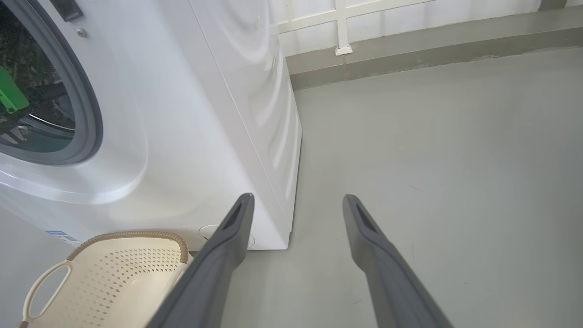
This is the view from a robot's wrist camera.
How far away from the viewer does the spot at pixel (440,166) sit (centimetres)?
about 49.3 centimetres
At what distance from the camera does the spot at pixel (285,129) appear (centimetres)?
about 49.3 centimetres
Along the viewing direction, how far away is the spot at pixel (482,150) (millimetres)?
about 493 millimetres
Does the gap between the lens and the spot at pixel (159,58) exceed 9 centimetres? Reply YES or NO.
YES
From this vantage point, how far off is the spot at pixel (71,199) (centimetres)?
about 37.3 centimetres
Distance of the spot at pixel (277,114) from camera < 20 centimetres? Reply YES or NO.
NO
